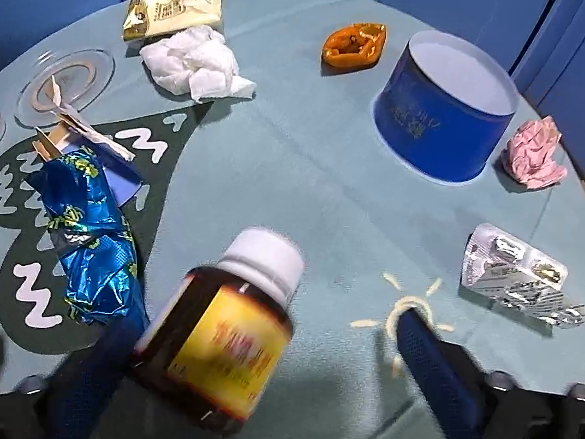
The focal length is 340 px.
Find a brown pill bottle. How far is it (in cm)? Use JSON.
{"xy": [212, 349], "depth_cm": 9.3}
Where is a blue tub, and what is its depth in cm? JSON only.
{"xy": [446, 108], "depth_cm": 13.6}
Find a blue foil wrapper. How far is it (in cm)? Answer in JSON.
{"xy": [91, 233], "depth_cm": 12.1}
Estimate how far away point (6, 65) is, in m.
0.256
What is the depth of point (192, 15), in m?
0.200
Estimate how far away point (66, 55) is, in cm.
22.3
